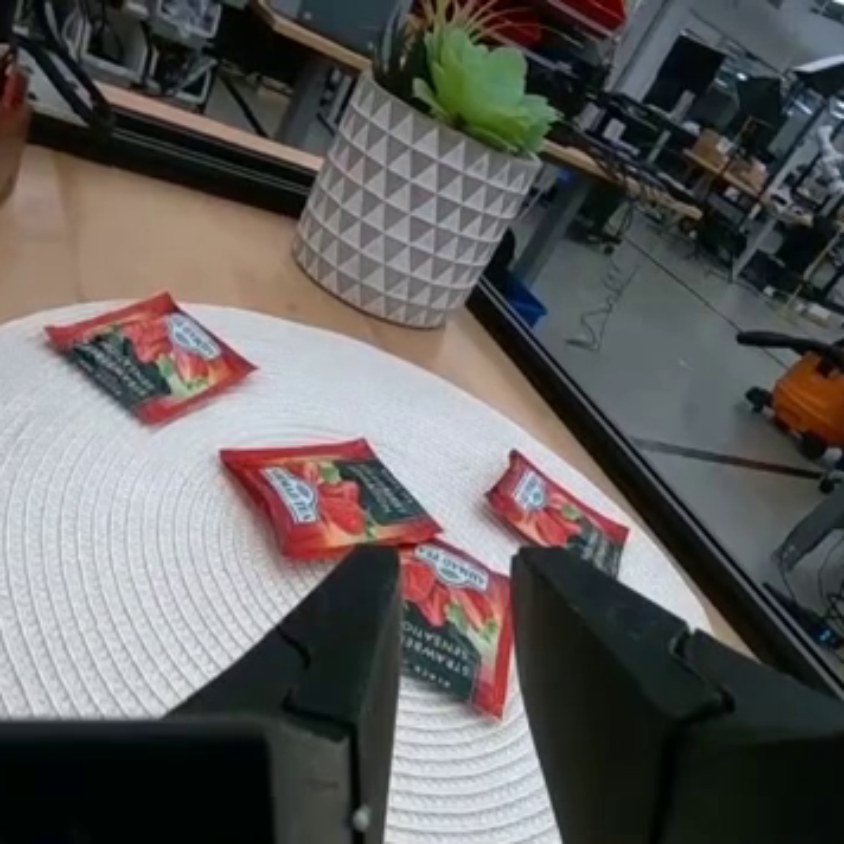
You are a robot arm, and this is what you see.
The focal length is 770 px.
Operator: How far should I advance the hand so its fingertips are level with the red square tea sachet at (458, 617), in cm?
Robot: Looks like 15.0 centimeters.
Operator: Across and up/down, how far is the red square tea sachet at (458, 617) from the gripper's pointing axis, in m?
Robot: It's 0.019 meters right and 0.111 meters down.
